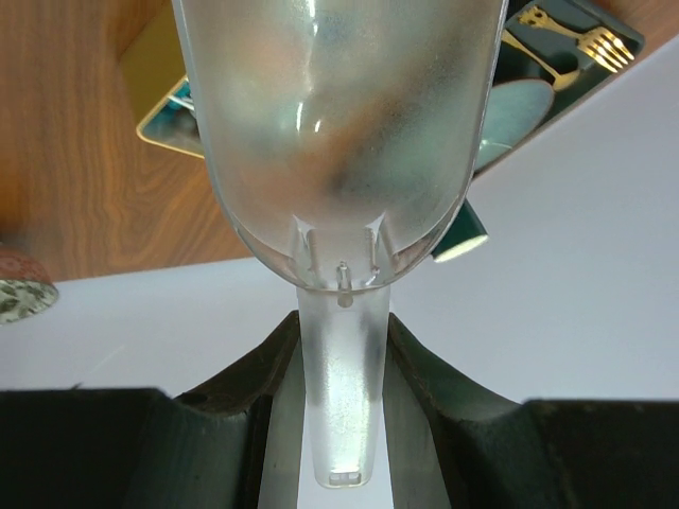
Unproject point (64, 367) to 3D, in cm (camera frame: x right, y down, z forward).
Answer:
(-34.3, 12.8, 49.9)

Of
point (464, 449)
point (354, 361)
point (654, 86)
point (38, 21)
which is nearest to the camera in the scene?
point (464, 449)

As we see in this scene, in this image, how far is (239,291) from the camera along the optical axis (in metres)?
0.680

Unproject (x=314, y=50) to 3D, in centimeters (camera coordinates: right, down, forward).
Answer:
(-0.6, -3.7, 7.2)

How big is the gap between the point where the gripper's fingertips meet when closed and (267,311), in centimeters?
56.6

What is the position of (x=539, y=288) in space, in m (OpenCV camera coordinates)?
(0.301, 0.044, 0.653)

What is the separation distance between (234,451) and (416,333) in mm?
820

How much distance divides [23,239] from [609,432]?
474 mm

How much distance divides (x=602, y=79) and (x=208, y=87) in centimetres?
52.7

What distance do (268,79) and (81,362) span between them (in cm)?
56.1

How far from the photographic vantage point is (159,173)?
1.198ft

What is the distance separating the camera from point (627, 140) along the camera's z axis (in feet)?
1.784

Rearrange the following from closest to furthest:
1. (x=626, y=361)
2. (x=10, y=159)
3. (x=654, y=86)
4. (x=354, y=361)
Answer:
(x=354, y=361), (x=10, y=159), (x=654, y=86), (x=626, y=361)

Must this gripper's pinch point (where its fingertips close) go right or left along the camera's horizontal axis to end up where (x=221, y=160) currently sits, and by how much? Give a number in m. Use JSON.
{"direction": "left", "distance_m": 0.025}

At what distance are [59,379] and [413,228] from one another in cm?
55.4

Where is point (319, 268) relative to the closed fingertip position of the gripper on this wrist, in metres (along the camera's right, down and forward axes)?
(-0.005, -0.016, -0.051)

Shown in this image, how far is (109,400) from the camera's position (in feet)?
0.111

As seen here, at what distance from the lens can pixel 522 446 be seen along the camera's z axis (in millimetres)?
37

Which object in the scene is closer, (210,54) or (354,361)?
(210,54)

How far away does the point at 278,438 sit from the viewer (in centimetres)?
7.9

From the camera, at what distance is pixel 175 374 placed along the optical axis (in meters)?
0.569

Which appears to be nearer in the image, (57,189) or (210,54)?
(210,54)

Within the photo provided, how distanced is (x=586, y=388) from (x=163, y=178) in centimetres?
62.8

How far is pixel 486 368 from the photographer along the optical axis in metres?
0.735

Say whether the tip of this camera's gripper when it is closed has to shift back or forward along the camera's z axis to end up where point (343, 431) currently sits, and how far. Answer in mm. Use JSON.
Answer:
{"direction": "back", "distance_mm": 25}

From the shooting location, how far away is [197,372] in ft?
1.925

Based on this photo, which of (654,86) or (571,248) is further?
(571,248)
